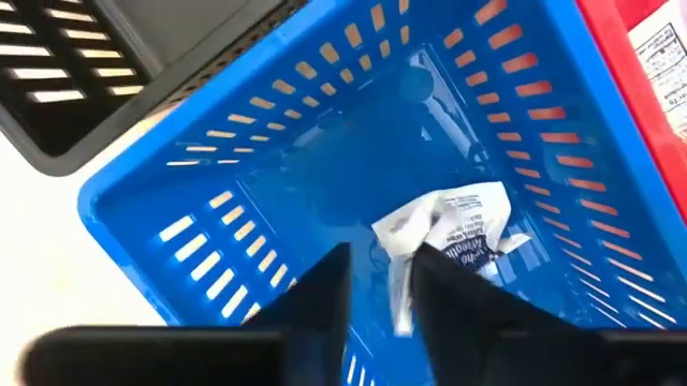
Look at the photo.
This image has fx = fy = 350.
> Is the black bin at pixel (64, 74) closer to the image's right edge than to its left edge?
No
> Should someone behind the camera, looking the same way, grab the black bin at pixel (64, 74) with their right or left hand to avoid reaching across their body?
Left
